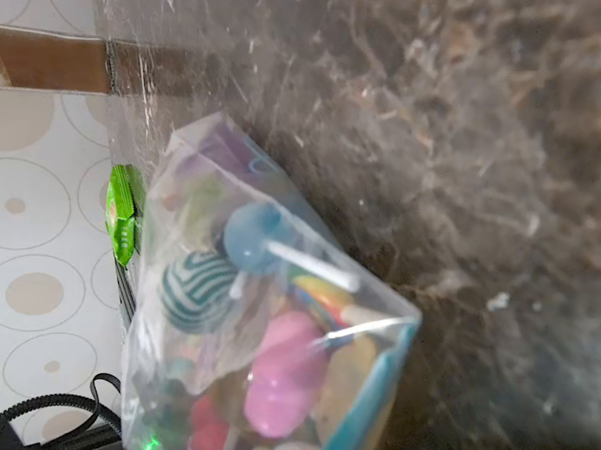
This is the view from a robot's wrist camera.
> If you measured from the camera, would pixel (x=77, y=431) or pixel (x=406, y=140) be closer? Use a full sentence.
The nearer to the camera, of pixel (x=77, y=431) and pixel (x=406, y=140), is pixel (x=406, y=140).
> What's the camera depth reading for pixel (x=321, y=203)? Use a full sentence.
The distance between the lens and pixel (x=321, y=203) is 106 mm.
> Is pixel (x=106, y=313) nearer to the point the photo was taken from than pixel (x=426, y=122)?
no
